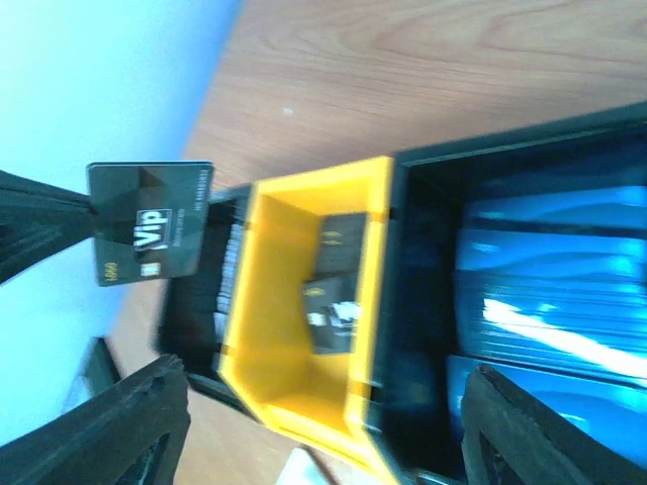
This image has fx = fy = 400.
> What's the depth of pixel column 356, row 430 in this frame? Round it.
That's 19 cm.
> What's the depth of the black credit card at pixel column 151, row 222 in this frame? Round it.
That's 21 cm.
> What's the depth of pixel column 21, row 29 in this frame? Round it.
That's 49 cm.
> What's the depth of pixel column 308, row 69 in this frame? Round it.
That's 42 cm.
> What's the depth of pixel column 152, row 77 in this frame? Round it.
That's 60 cm.
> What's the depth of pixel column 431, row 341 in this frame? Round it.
That's 22 cm.
